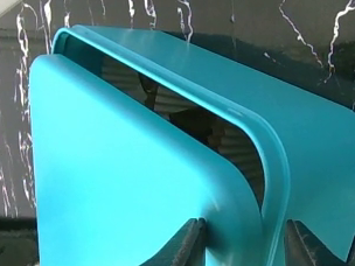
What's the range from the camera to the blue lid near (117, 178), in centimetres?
20.3 cm
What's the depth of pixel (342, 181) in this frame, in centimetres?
15.7 cm
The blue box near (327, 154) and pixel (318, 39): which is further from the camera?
pixel (318, 39)
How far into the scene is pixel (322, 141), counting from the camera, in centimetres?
15.3 cm
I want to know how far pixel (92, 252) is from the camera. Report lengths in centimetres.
24.1 cm
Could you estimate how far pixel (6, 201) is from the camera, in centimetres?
62.5 cm
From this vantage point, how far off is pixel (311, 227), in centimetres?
15.4 cm
